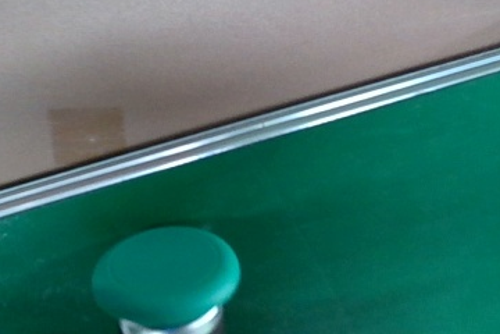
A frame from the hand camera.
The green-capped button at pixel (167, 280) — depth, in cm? ~14.1 cm
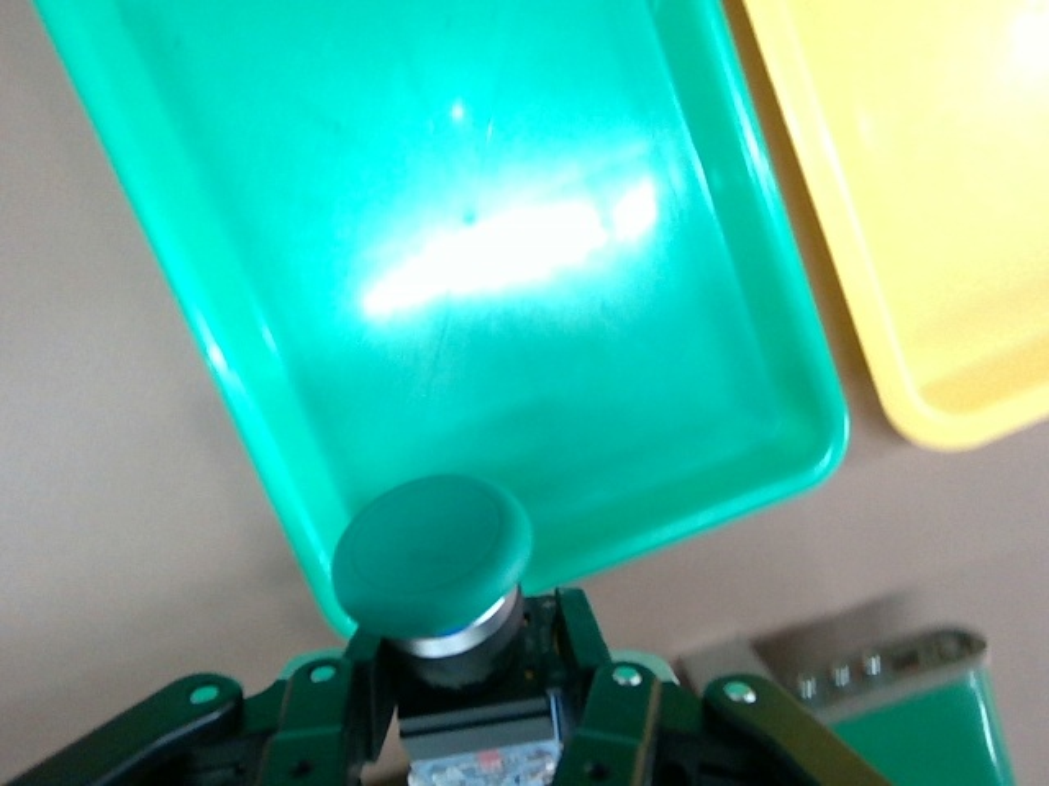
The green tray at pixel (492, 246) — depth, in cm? ~28.7 cm
